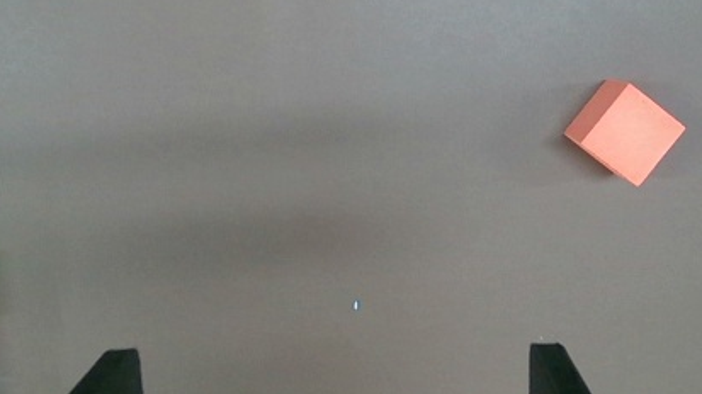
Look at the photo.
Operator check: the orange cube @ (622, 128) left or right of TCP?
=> right
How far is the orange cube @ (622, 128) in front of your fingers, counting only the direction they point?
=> 365 millimetres
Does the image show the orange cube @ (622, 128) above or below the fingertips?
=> above
